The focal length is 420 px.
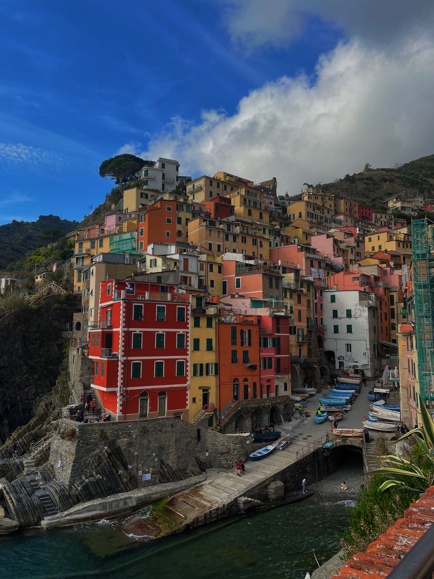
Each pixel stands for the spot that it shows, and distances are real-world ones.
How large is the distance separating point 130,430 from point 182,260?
2665cm

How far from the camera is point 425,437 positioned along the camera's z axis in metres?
14.4

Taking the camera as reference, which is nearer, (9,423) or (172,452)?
(172,452)

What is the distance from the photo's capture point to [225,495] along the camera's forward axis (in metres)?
31.1

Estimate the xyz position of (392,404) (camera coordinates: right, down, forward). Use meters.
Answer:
(18.61, 12.16, 44.00)

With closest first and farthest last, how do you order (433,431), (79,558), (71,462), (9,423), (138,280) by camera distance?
(433,431) → (79,558) → (71,462) → (138,280) → (9,423)

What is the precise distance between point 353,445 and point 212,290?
29.6m

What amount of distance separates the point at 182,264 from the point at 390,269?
42859 mm

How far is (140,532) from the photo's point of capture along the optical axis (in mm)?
27078

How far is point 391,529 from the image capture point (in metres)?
5.49

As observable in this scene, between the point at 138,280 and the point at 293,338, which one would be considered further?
the point at 293,338

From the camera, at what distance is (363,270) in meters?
75.4

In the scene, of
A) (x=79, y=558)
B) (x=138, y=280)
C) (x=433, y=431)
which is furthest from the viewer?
(x=138, y=280)

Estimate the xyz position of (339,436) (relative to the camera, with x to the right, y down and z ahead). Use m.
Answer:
(11.14, 13.29, 37.75)

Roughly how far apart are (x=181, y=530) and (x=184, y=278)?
32.4 m

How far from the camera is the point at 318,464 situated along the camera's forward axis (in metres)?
36.3

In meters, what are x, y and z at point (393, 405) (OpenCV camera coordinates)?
(18.31, 11.95, 43.03)

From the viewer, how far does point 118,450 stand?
3288 cm

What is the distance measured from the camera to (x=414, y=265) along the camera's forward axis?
3356 cm

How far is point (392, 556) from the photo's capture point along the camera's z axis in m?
4.83

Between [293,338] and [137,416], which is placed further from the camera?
[293,338]

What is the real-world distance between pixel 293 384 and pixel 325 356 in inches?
478

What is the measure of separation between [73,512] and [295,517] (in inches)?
616
